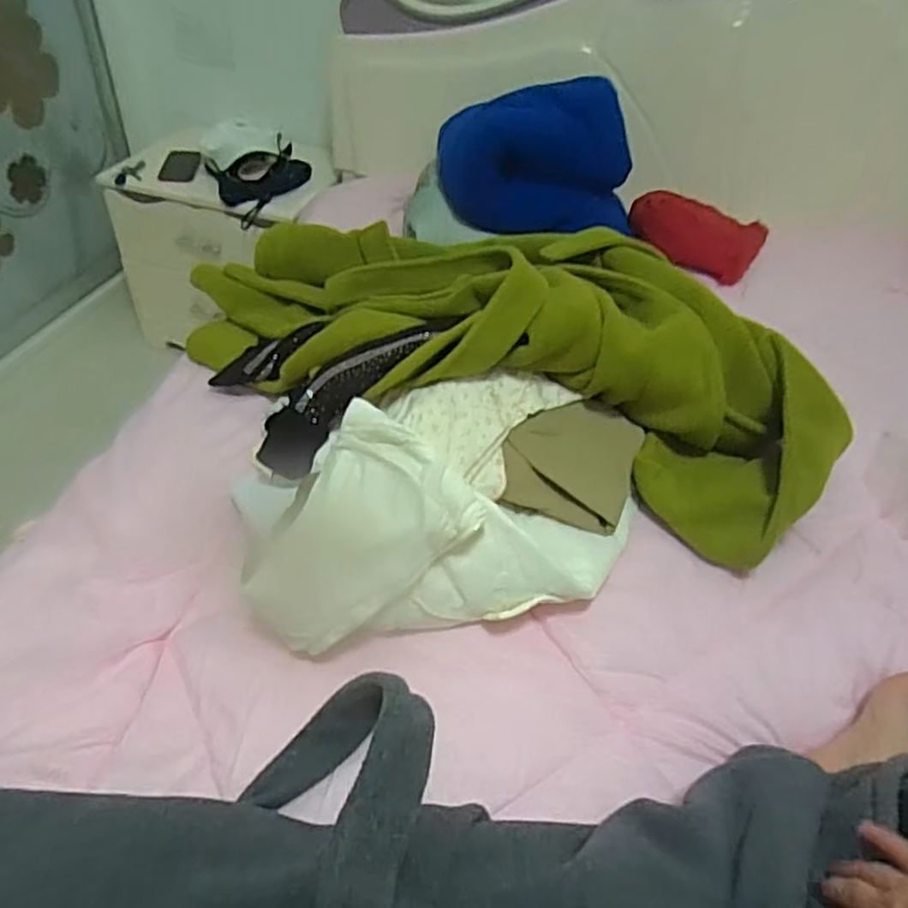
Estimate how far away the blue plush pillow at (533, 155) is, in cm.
120.5
